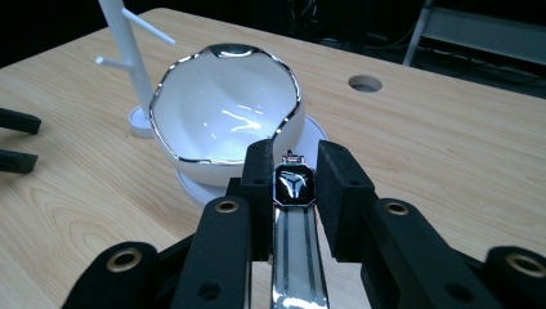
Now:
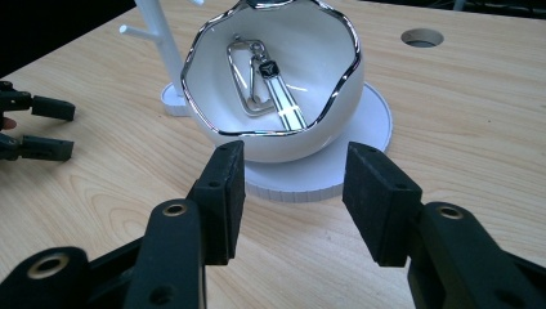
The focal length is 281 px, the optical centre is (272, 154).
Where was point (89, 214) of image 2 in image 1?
[48, 226]
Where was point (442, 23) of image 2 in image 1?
[382, 73]
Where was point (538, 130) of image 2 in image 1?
[442, 169]
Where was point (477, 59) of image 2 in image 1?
[405, 106]
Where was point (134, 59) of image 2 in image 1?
[105, 78]
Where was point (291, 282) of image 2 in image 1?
hidden
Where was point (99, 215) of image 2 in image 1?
[59, 227]
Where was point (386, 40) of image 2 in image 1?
[336, 83]
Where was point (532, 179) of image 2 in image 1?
[432, 208]
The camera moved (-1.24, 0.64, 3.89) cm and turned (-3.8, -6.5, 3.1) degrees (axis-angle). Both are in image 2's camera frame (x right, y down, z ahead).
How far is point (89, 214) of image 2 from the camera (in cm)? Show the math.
Match in image 1: (48, 226)
Lens distortion: small
Corrected for the turn = (48, 226) rotated by (3.8, 6.5, -3.1) degrees = (102, 212)
Shift in x = 102 - 89 = 13 px
Pixels from centre = 102 - 272 = -170 px
Depth = (focal length * move right - pixels from centre * move ahead) / shift = (281 * (-1.24) - (-170) * 3.89) / 13 = (-348.44 - (-661.3)) / 13 = 312.86 / 13 = 24.1 cm
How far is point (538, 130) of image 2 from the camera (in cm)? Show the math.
Match in image 1: (442, 169)
Lens distortion: small
Corrected for the turn = (442, 169) rotated by (3.8, 6.5, -3.1) degrees = (489, 140)
Shift in x = 489 - 538 = -49 px
Pixels from centre = 489 - 272 = 217 px
Depth = (focal length * move right - pixels from centre * move ahead) / shift = (281 * (-1.24) - 217 * 3.89) / (-49) = (-348.44 - 844.13) / (-49) = -1192.57 / (-49) = 24.3 cm
